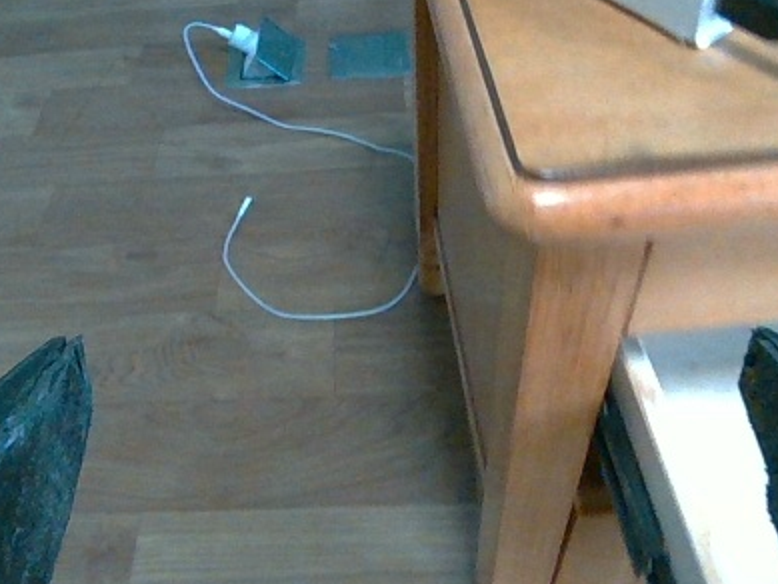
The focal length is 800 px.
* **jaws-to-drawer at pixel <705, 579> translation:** right by 12.3cm / down by 17.7cm / forward by 9.5cm
